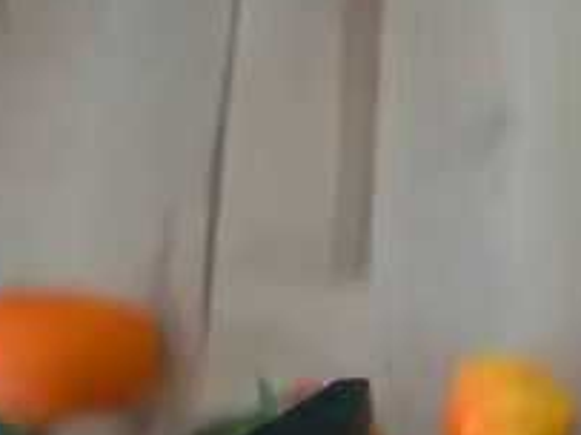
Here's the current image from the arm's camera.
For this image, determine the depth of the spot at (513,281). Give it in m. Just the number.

0.233

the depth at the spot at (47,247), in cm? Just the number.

28.1

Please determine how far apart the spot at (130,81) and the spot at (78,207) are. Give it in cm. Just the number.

4.1

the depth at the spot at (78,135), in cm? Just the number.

29.2

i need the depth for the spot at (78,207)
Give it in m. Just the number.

0.283

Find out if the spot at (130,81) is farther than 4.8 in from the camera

Yes.

